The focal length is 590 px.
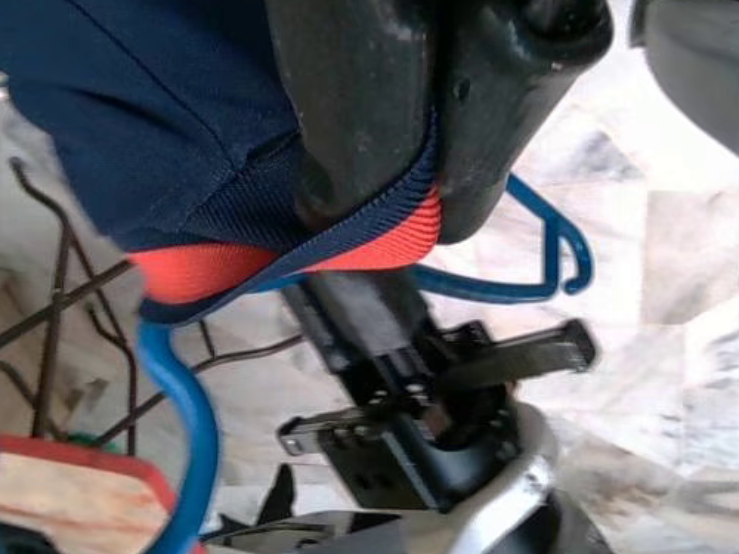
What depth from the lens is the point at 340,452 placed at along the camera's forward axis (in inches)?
8.49

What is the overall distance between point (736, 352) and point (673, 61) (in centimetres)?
97.6

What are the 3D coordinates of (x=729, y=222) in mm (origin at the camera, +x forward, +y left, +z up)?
(971, -598, 91)

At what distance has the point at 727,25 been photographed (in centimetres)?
32.9

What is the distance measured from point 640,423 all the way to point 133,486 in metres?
1.123

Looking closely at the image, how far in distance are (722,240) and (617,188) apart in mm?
205

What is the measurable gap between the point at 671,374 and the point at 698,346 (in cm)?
9.1

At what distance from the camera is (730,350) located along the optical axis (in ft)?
3.719

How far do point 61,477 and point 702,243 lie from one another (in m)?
1.012

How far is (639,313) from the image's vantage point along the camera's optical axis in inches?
44.49

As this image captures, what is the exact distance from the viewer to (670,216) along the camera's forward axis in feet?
3.242

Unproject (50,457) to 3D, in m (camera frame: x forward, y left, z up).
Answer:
(0.631, 0.339, -0.192)

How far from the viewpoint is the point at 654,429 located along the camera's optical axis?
52.80 inches

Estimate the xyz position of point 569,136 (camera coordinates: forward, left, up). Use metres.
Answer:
(0.942, -0.321, 0.225)

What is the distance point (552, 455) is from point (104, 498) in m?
0.612

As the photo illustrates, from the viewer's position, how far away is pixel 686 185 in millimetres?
951

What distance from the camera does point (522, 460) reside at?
196 millimetres

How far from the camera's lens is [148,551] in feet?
0.430
